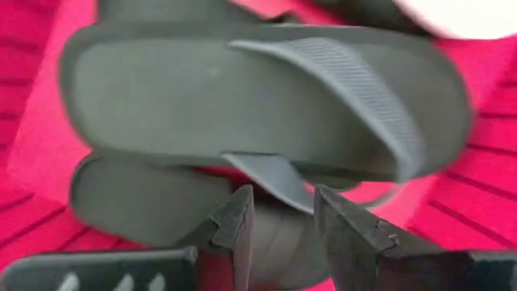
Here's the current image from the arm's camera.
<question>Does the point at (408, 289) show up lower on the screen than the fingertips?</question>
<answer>yes</answer>
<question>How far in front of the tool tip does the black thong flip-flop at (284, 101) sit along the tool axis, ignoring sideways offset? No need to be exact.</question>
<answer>6 centimetres</answer>
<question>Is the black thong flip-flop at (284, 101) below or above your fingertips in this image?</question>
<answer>above</answer>
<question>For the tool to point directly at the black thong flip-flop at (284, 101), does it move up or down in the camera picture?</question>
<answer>up</answer>
